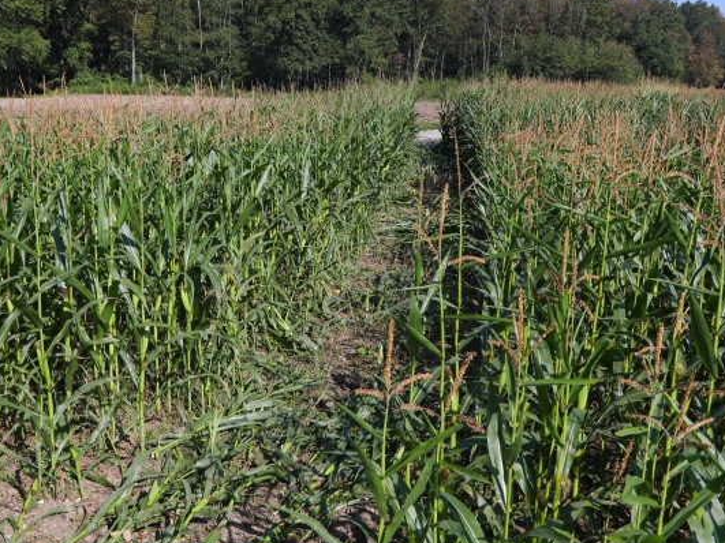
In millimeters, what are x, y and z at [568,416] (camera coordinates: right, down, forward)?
(690, 486, 2468)

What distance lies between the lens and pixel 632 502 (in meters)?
1.98

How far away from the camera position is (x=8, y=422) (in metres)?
3.50

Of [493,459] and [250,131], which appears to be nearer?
[493,459]

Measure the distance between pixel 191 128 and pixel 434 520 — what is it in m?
4.51

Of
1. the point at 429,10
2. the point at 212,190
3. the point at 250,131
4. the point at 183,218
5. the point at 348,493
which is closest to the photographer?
the point at 348,493

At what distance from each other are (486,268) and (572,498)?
94.5 inches

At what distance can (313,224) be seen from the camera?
6034 millimetres

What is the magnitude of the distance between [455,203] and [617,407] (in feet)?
19.4

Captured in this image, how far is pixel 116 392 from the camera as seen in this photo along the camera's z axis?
135 inches

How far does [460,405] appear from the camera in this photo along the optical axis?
308 centimetres

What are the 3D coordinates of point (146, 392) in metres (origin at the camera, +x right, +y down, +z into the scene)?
(-1.21, 0.68, 4.14)

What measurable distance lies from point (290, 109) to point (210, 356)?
5.56 meters

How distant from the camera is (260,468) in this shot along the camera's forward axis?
3.35m

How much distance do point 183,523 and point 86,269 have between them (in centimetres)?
135

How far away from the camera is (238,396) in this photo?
3981 millimetres

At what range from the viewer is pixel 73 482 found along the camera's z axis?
3.33 metres

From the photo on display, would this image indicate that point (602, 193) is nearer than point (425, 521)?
No

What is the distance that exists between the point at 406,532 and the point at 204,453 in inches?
56.3

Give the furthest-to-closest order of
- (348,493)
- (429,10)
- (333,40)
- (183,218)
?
(429,10)
(333,40)
(183,218)
(348,493)

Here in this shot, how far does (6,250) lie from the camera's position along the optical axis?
127 inches

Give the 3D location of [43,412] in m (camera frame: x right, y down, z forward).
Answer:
(-1.41, 0.62, 3.27)

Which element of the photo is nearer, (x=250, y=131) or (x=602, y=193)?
(x=602, y=193)
